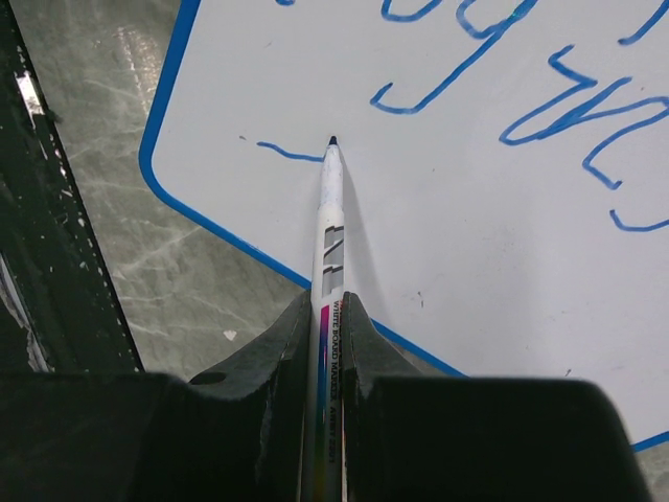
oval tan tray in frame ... no
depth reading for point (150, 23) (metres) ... 0.29
